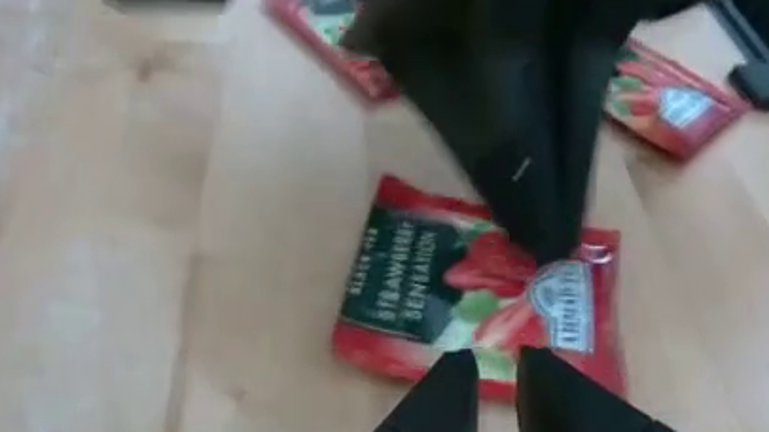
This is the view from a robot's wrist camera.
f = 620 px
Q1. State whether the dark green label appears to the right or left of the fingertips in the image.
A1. left

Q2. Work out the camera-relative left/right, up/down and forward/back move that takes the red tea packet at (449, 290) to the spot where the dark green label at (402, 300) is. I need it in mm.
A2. 13 millimetres to the left, 2 millimetres down, 4 millimetres back

